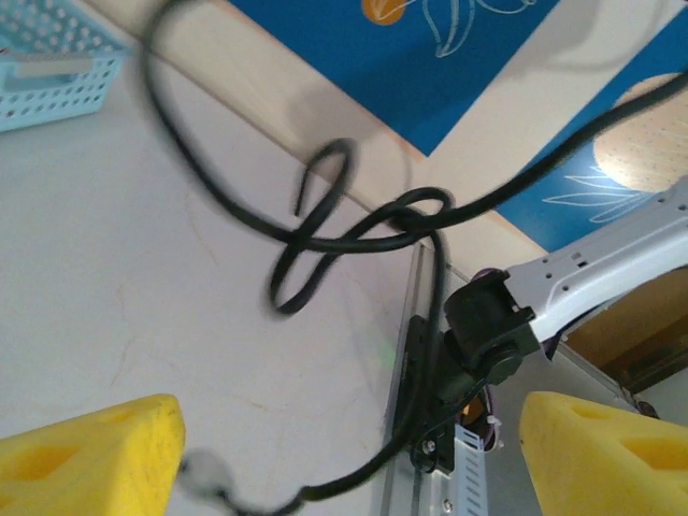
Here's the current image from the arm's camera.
1. At what distance from the camera does the tabletop seen at (128, 289) appear (centimeters)?
The depth is 34.4 centimeters.
2. At what distance from the camera does the blue basket seen at (48, 67) appear (centimeters)?
The depth is 35.2 centimeters.
3. At what distance from the camera does the surface at (402, 56) appear (centimeters)?
The depth is 61.0 centimeters.
